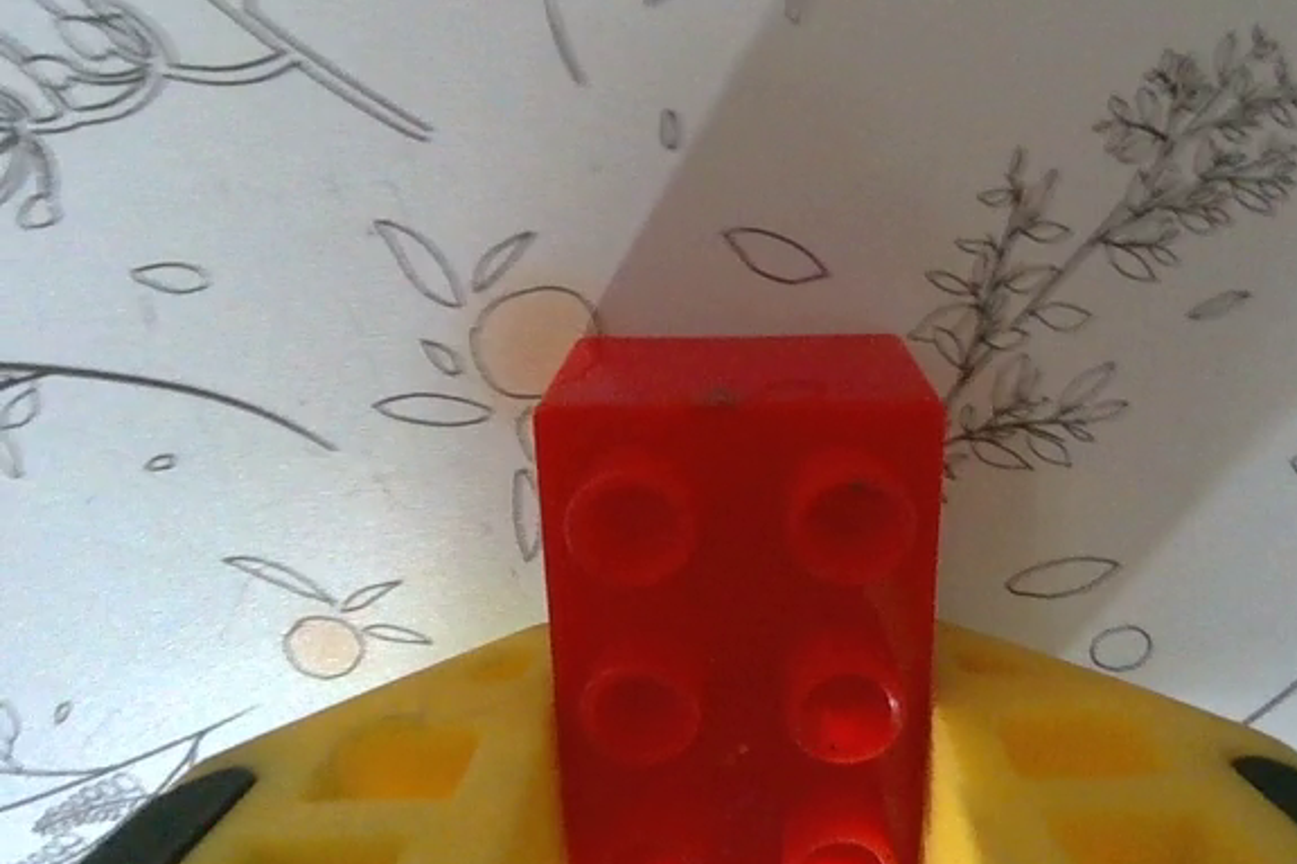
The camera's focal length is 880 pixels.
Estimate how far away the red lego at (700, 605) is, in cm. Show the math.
Real size ~ 3.1 cm
Endpoints: (549, 605), (934, 605)
Size in pixels = 934 - 549 = 385 px
Distance from the camera = focal length * real size / size in pixels = 880 * 3.1 / 385 = 7.1 cm
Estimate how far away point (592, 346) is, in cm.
8.3
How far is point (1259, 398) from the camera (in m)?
0.09
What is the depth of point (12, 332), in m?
0.09
